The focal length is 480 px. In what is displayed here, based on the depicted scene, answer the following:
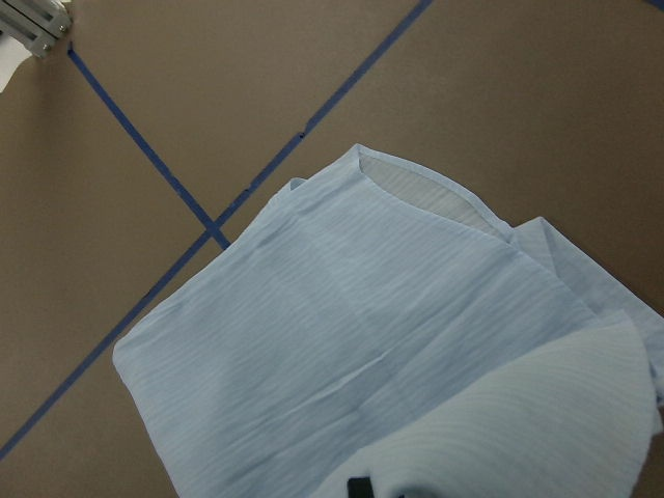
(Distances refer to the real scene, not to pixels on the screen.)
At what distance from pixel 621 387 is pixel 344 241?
24.2 centimetres

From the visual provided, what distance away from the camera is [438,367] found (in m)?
0.366

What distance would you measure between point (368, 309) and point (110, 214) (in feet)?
1.033

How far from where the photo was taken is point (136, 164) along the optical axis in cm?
52.8

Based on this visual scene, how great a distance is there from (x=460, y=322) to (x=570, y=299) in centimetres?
7.9

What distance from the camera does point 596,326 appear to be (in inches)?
13.20

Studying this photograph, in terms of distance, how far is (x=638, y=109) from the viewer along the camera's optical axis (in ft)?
1.174

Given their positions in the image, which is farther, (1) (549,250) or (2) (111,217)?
(2) (111,217)

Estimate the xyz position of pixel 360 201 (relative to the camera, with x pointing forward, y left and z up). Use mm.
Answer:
(420, -24, 40)

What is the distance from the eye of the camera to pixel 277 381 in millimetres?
408

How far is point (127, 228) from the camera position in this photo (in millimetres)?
512

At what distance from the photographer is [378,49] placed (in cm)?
45.1

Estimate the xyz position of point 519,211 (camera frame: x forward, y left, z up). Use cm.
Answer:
(37.2, -14.4, 2.8)

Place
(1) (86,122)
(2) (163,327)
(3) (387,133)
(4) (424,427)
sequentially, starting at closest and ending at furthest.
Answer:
1. (4) (424,427)
2. (3) (387,133)
3. (2) (163,327)
4. (1) (86,122)

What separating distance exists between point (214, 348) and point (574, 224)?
31.8 cm

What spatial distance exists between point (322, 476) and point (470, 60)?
366 millimetres

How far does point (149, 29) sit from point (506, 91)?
421mm

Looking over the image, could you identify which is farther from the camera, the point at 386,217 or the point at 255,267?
the point at 255,267

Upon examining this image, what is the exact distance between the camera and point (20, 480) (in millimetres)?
486

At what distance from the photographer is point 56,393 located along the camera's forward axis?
1.622 ft

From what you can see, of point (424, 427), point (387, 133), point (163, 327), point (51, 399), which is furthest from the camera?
point (51, 399)

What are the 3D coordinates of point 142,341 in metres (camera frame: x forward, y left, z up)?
(0.464, 0.184, -0.091)
